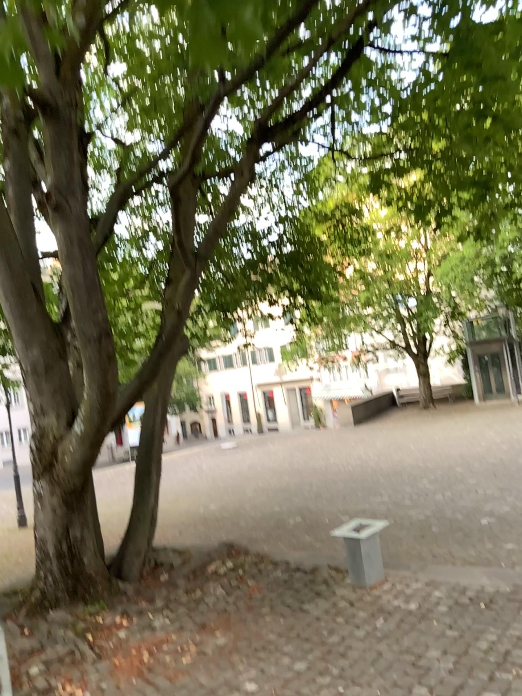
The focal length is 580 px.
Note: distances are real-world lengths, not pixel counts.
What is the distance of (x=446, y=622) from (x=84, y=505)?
2726 millimetres

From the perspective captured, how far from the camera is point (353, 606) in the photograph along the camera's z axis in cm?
385

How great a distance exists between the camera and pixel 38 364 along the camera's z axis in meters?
4.26

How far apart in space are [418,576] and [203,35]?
397 cm

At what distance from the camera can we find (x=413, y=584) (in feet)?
13.4

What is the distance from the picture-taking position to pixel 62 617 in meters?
4.18

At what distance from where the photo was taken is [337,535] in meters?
4.32

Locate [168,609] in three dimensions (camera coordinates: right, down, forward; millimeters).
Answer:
(-678, 1907, 4203)

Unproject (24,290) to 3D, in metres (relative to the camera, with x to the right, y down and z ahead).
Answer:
(-1.74, -0.40, 4.25)

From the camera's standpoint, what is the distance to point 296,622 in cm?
373

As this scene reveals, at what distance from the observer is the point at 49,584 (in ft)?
14.6

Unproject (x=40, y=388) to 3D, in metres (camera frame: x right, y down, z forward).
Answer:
(-1.64, 0.32, 4.30)

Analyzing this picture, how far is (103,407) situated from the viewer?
4.00 meters

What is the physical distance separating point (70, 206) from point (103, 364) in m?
1.03

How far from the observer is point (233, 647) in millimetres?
3564
